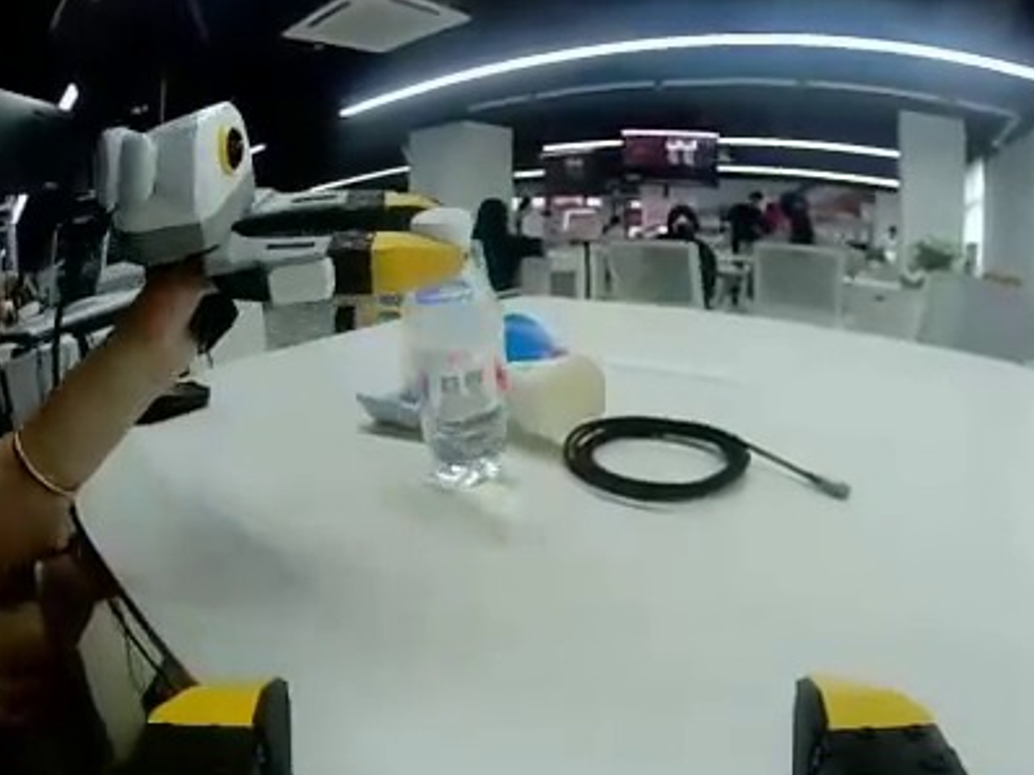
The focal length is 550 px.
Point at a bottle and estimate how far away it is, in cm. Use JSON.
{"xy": [455, 326], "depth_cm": 29.9}
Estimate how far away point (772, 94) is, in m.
4.52
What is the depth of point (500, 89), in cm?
496.3
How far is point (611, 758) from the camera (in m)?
0.17
